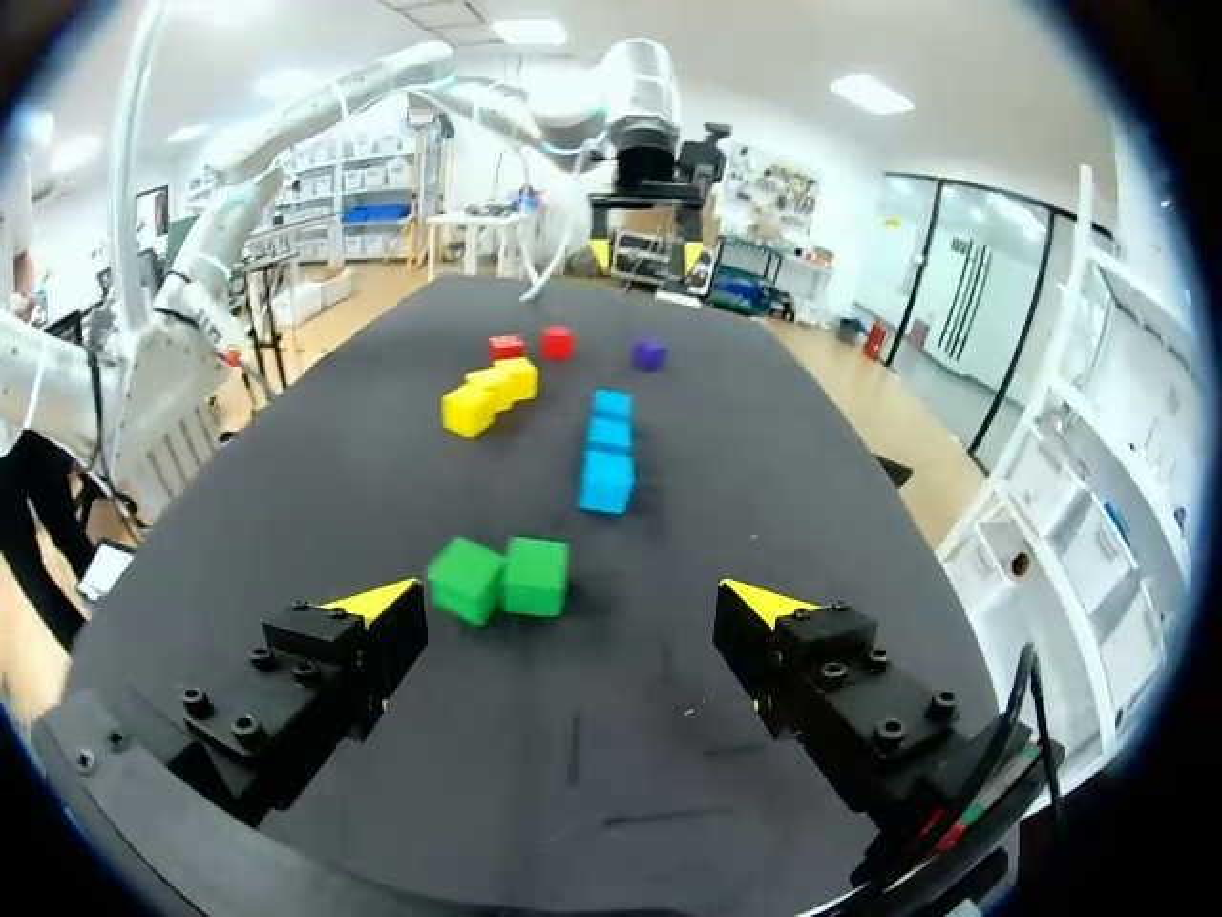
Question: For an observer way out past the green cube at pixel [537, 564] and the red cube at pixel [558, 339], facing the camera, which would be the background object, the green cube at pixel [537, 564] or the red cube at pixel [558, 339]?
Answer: The green cube

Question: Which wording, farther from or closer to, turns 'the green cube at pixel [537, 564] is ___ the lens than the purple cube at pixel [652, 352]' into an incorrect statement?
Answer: Farther from

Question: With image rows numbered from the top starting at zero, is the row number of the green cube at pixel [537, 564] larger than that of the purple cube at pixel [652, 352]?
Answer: Yes

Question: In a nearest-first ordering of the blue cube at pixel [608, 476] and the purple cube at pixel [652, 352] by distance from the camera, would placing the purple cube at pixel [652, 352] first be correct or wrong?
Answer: Wrong

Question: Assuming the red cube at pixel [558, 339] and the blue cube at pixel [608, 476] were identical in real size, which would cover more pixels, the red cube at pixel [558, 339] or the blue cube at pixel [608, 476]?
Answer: The blue cube

